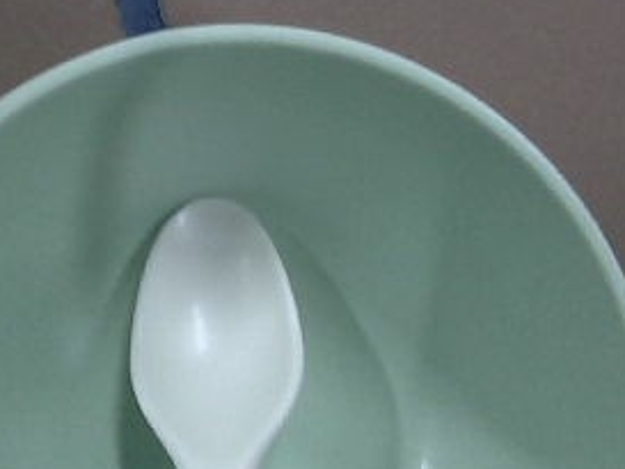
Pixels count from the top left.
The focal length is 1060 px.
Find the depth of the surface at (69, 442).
About 21.3cm
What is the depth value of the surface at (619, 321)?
About 18.2cm
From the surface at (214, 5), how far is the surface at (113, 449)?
About 9.4cm
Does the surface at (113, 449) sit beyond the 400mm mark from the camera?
Nope
